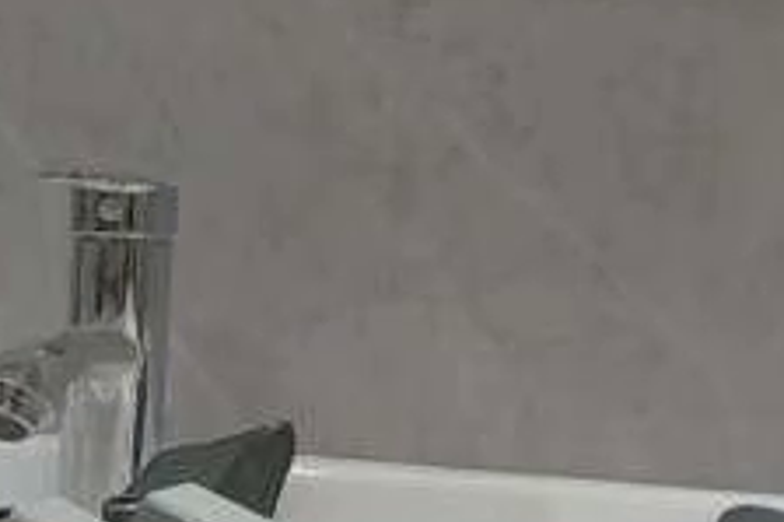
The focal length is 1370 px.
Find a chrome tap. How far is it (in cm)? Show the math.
Pixel: (92, 380)
Opposite edges: (55, 434), (164, 183)
Apparent span = √((164 − 55)² + (434 − 183)²) = 274 px
Real span ≈ 11.7 cm
Distance from the camera = focal length × real span ÷ apparent span = 1370 × 11.7 ÷ 274 = 58.5 cm
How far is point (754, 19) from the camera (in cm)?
64.7
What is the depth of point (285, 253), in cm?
65.1
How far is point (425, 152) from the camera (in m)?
0.651
